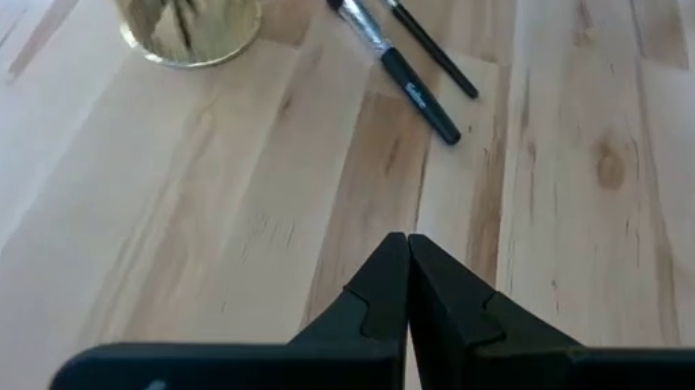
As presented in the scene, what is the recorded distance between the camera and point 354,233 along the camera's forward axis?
219mm

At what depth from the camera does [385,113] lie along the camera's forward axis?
251 millimetres

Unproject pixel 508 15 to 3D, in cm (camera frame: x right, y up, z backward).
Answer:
(11.4, 12.6, -29.8)

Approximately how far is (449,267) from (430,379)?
0.069 feet

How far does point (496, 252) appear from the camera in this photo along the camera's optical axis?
22.1 cm

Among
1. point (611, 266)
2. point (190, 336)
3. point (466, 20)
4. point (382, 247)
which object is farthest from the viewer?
point (466, 20)

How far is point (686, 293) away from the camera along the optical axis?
221 millimetres

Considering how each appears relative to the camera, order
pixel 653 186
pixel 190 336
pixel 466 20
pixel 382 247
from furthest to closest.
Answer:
pixel 466 20 > pixel 653 186 > pixel 190 336 > pixel 382 247

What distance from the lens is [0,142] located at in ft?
0.724

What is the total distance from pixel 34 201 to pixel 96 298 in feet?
0.190

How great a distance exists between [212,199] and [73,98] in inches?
3.75

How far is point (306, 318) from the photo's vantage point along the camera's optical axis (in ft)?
0.653

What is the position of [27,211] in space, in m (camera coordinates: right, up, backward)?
(-0.146, -0.008, -0.208)

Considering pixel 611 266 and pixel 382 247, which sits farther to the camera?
pixel 611 266

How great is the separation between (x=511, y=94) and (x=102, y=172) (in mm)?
233

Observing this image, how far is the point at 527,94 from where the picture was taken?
26.9cm

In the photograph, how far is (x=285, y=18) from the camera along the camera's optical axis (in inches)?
10.85

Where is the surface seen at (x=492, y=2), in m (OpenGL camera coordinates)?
(0.104, 0.138, -0.302)

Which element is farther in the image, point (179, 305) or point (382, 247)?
point (179, 305)

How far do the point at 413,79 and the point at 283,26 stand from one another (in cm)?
8.9

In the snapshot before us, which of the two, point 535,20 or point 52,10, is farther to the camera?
point 535,20

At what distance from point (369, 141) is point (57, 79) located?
17.0cm

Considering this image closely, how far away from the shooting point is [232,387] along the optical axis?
1.42 inches
